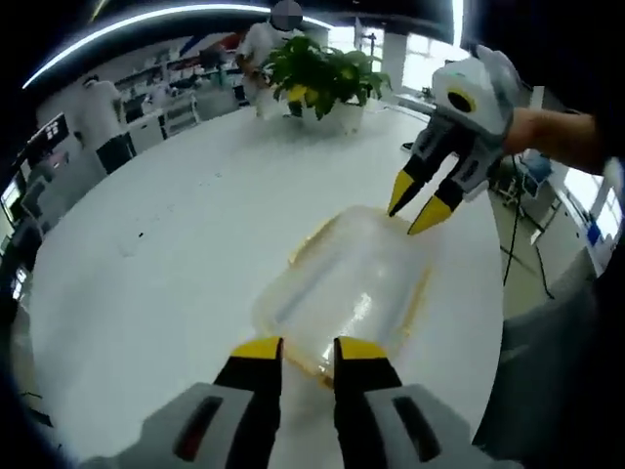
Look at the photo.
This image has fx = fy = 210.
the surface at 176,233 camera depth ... 29 cm.
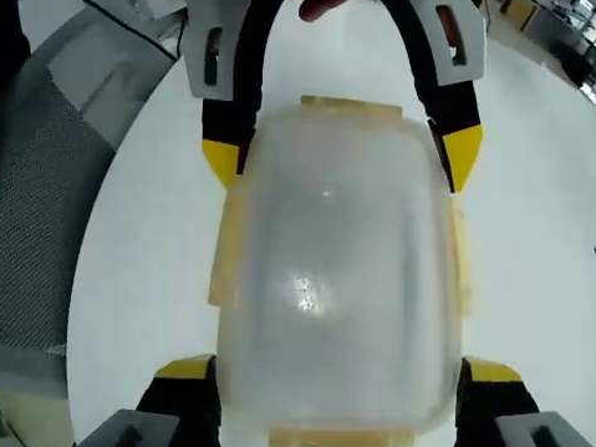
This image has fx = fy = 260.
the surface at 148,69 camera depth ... 29 cm.
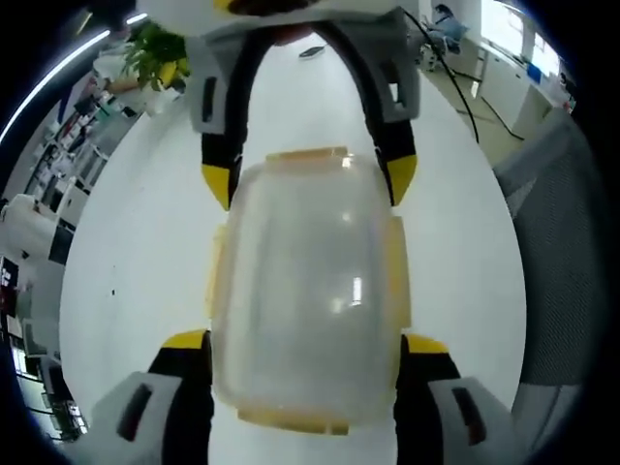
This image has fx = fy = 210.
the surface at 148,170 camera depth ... 33 cm.
